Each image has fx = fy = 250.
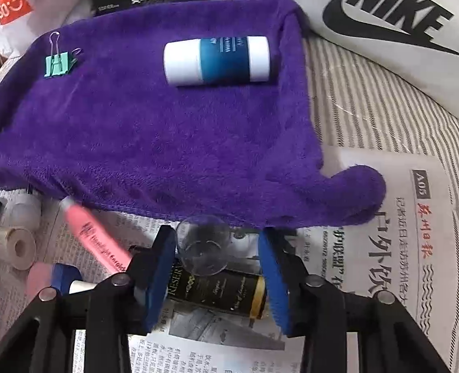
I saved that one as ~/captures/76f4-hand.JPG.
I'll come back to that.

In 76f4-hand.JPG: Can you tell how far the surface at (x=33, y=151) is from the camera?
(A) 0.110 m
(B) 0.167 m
B
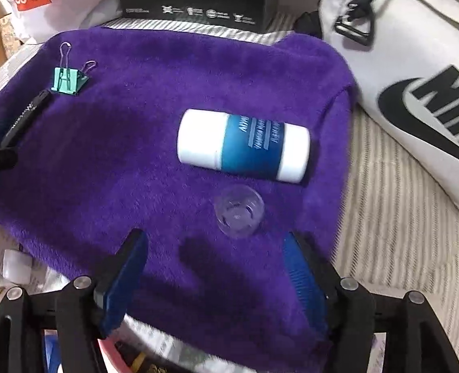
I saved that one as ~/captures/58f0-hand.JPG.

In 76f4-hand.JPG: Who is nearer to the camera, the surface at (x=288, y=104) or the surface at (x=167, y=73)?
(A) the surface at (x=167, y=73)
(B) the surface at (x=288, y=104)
B
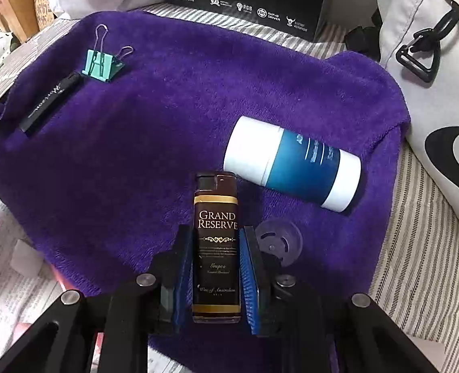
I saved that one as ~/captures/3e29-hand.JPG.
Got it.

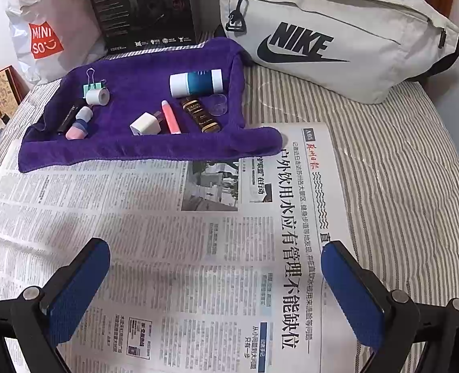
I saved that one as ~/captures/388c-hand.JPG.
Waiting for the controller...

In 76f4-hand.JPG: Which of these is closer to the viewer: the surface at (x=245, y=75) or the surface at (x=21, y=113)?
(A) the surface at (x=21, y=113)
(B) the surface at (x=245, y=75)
B
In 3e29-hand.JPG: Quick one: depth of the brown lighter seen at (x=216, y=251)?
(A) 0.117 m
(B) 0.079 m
A
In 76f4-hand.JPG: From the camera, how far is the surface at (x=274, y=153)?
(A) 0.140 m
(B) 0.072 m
A
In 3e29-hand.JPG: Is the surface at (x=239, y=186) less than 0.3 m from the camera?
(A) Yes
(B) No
A
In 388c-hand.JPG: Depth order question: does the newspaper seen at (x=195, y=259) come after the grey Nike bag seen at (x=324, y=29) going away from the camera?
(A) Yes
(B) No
B
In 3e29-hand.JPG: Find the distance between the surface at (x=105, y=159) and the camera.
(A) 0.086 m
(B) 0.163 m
B
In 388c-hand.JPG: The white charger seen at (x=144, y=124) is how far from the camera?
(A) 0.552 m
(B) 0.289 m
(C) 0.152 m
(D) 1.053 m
B
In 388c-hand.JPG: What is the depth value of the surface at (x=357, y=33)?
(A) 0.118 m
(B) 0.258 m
B
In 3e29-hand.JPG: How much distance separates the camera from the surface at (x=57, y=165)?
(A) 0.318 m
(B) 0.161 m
B
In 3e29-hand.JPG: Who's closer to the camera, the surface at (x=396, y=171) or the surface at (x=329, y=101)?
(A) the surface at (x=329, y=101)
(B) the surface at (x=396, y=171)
B
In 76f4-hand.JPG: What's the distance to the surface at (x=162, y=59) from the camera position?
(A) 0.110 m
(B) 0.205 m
B
